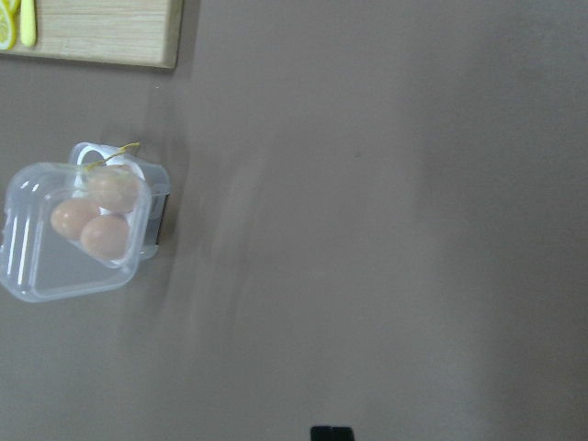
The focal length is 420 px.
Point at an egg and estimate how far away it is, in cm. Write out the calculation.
Location: (105, 234)
Endpoints: (100, 258), (108, 215)
Span in pixels = √((108 − 100)² + (258 − 215)²) = 44 px
Real span ≈ 3.4 cm
Depth = focal length × real span ÷ span in pixels = 420 × 3.4 ÷ 44 = 32.5 cm
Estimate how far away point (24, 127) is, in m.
0.517
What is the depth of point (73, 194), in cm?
28.6
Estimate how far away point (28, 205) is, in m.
0.273
